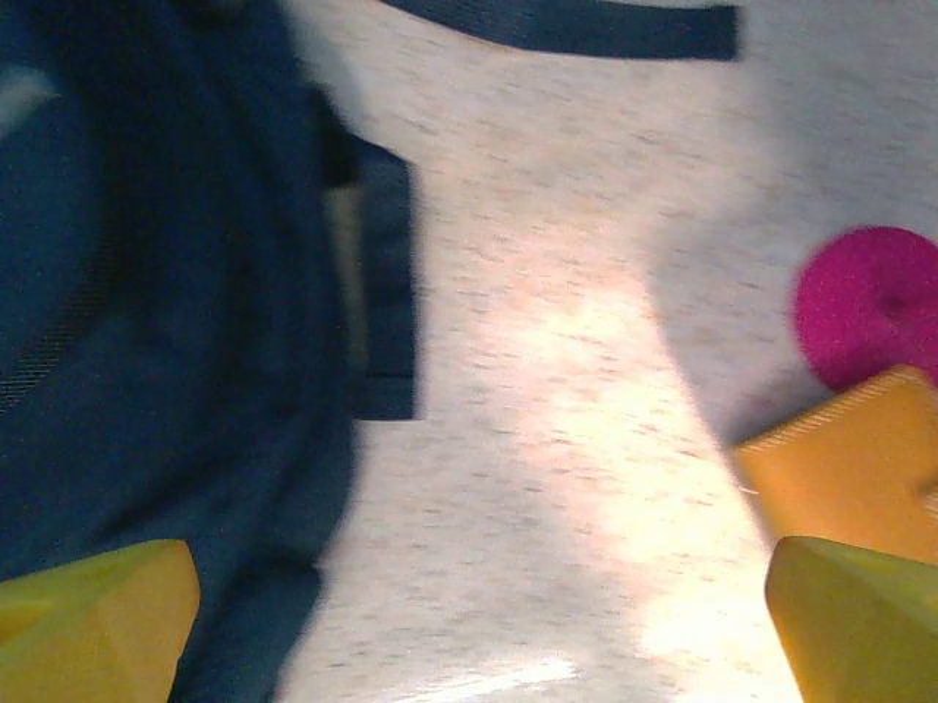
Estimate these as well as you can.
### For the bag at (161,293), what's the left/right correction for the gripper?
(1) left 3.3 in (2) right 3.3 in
(1) left 3.3 in

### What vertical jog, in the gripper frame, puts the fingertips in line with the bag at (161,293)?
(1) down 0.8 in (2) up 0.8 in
(2) up 0.8 in

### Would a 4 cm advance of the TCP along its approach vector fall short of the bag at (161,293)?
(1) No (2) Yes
(2) Yes

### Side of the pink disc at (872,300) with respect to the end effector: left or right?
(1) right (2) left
(1) right

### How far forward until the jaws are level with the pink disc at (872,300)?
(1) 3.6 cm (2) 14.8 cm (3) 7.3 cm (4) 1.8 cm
(2) 14.8 cm

